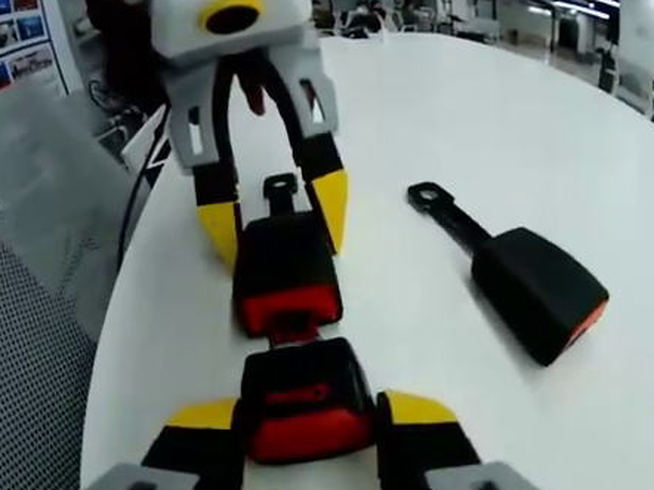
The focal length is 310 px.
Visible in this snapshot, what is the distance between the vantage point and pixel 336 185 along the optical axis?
176 millimetres

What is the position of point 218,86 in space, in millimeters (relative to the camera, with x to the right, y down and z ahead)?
(-60, -92, 155)

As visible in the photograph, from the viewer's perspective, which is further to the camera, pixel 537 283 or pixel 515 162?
pixel 515 162

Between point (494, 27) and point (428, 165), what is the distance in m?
5.924

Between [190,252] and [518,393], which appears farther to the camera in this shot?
[190,252]

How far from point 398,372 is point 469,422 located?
0.041 metres

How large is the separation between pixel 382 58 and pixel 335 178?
2.213ft

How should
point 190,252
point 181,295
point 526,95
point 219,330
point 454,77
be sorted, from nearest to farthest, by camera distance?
point 219,330
point 181,295
point 190,252
point 526,95
point 454,77

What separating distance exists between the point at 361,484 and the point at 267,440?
0.042 metres

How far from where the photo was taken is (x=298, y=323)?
0.138 metres

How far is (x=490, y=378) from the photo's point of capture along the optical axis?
0.398 ft

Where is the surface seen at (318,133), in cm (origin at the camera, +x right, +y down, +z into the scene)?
(-0.4, -6.3, 16.9)

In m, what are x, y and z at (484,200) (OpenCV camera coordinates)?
(0.122, -0.035, 0.218)

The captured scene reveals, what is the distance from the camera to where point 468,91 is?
1.455 feet

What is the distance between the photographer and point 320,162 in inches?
6.76

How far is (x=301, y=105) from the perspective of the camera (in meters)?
0.162

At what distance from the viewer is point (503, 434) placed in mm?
100

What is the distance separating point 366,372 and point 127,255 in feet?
0.654

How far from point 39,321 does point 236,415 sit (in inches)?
6.25

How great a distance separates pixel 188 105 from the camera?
14.9cm

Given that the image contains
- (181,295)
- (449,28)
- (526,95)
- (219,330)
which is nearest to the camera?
(219,330)

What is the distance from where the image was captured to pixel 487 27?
3.885 meters

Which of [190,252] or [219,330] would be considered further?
[190,252]
